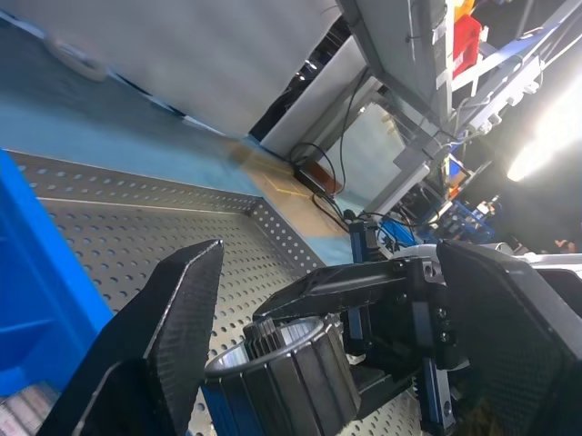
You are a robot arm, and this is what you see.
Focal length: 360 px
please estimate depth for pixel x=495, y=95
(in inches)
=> 40.5 in.
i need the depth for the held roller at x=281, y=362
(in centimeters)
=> Around 8.9 cm.
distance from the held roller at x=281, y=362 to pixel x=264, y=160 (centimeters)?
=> I'd say 96.4 cm.
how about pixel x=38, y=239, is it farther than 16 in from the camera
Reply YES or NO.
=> NO
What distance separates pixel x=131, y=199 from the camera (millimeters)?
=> 365 mm.
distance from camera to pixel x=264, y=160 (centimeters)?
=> Maybe 102.7 cm.
